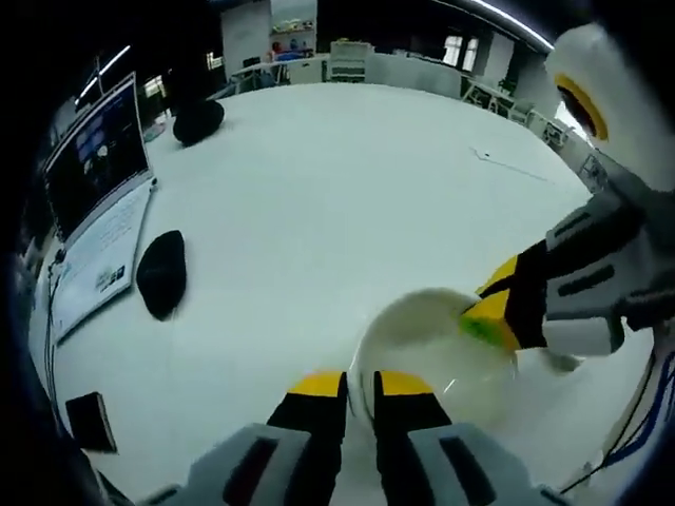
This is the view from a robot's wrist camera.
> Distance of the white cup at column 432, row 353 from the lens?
around 12.2 centimeters
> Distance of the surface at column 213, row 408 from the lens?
around 12.5 centimeters
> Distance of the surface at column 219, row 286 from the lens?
around 18.1 centimeters
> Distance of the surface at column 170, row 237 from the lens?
around 18.2 centimeters
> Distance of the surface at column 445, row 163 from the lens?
around 32.0 centimeters
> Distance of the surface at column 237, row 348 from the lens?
around 15.5 centimeters
